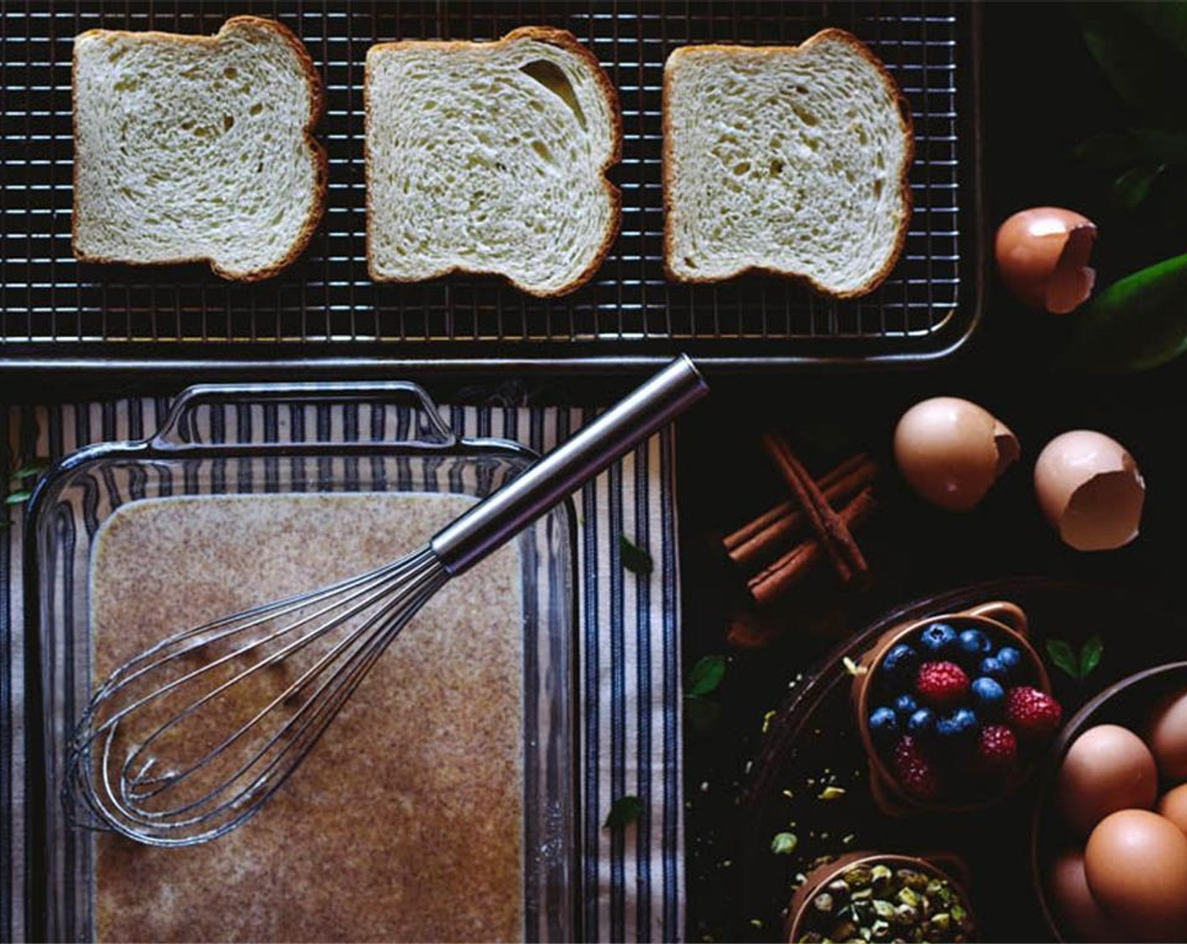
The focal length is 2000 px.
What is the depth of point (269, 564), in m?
0.813
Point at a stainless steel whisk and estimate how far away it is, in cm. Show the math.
Position in the image: (300, 657)
Opposite edges: (72, 809), (700, 377)
Size in pixels = √((700 - 72)² + (809 - 377)²) = 762 px
Real size ≈ 30.9 cm
Depth = focal length × real size / size in pixels = 2000 × 30.9 / 762 = 81.1 cm
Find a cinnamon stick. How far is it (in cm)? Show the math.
Position in the image: (793, 516)
Opposite edges: (730, 557), (872, 462)
Size in pixels = √((872 - 730)² + (557 - 462)²) = 171 px
Real size ≈ 7.5 cm
Depth = focal length × real size / size in pixels = 2000 × 7.5 / 171 = 87.7 cm
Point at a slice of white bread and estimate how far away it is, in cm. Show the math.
Position in the image: (491, 159)
Opposite edges: (368, 121), (620, 200)
Size in pixels = √((620 - 368)² + (200 - 121)²) = 264 px
Real size ≈ 11.1 cm
Depth = focal length × real size / size in pixels = 2000 × 11.1 / 264 = 84.1 cm
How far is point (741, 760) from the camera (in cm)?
87.6
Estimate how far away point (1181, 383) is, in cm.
89.7
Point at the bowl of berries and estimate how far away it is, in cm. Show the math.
Position in the image: (953, 710)
Opposite edges: (884, 810), (1022, 610)
Size in pixels = √((1022 - 884)² + (810 - 610)²) = 243 px
Real size ≈ 9.9 cm
Depth = focal length × real size / size in pixels = 2000 × 9.9 / 243 = 81.5 cm
